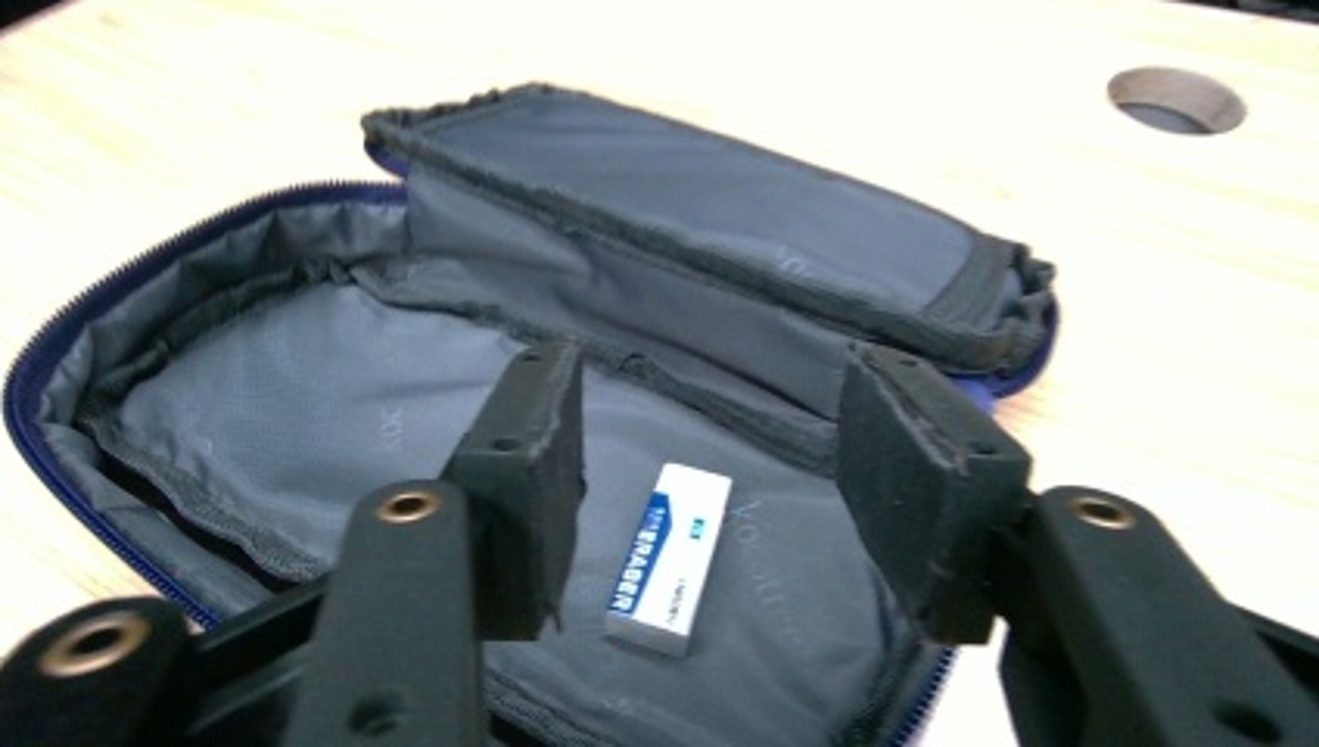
A ruler laid along the eraser at (x=670, y=552) would read about 4 cm.
The width across the eraser at (x=670, y=552) works out to 2 cm.
From the viewpoint of this photo, the eraser at (x=670, y=552) is 16 cm away.
